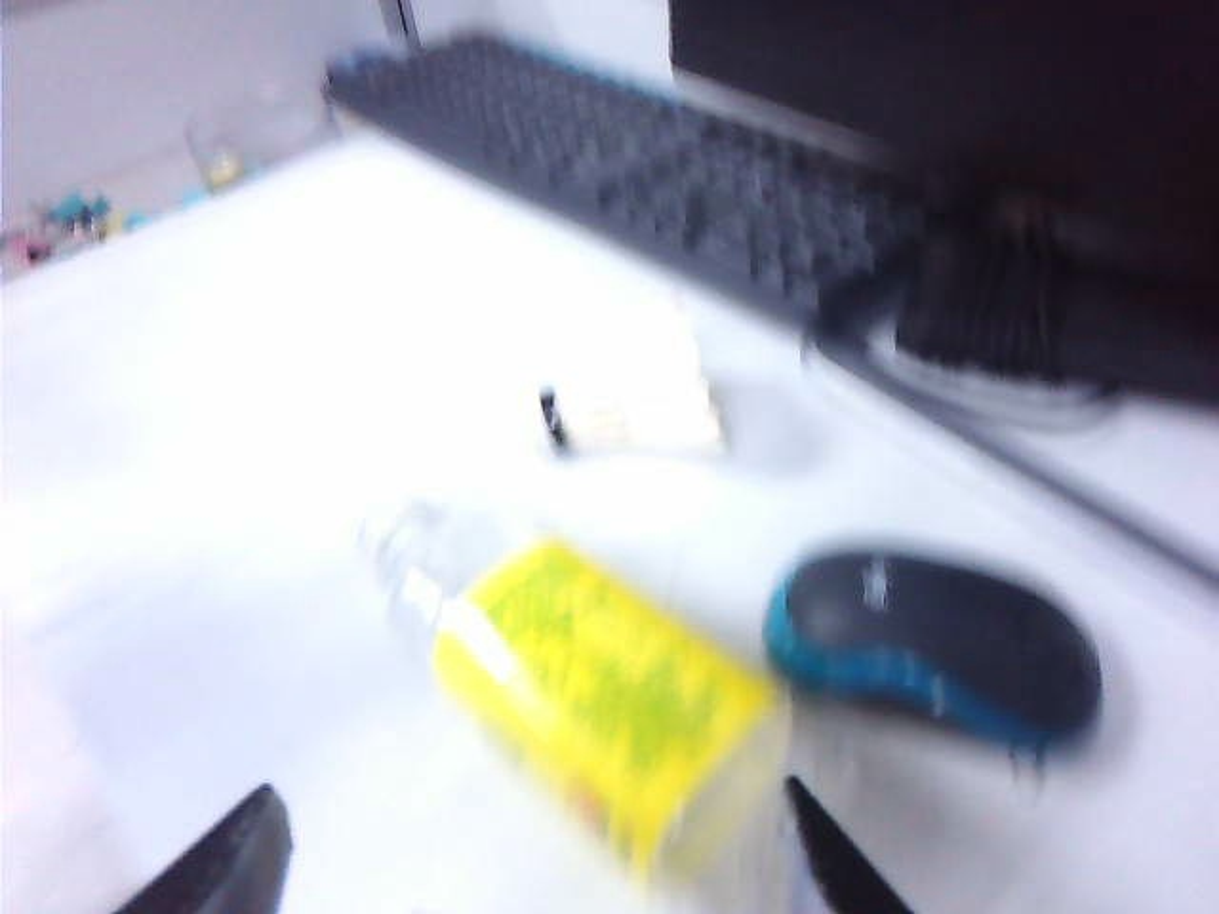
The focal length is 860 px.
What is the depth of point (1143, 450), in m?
0.33
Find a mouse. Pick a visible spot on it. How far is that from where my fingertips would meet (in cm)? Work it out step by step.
Where the fingertips would meet: at (538, 791), depth ≈ 9.6 cm
Mouse: at (934, 650), depth ≈ 24.4 cm
Forward = object depth − fingertip depth = 24.4 − 9.6 = 14.8 cm
Right of the fingertips ≈ 9.7 cm
Down from the fingertips ≈ 1.8 cm
Distance = √(forward² + right² + down²) = √(14.8² + 9.7² + 1.8²) = 17.8 cm
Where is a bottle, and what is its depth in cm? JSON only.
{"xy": [610, 715], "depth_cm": 21.4}
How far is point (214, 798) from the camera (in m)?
0.27
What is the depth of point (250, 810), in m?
0.10
